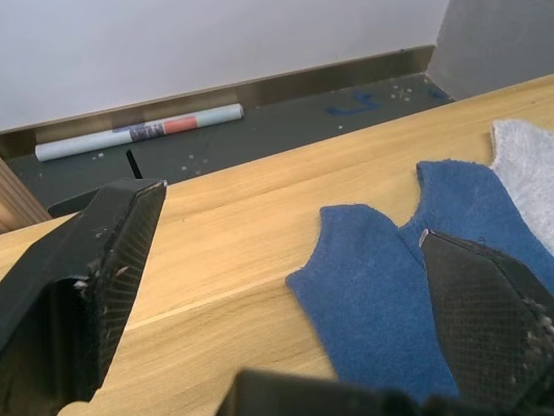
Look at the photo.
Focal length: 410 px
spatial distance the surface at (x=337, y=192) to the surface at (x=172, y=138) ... 104 centimeters
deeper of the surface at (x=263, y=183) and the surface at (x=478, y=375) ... the surface at (x=263, y=183)
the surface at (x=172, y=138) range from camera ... 126 centimeters
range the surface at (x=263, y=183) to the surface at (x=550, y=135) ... 22 centimeters
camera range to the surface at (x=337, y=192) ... 31 centimeters
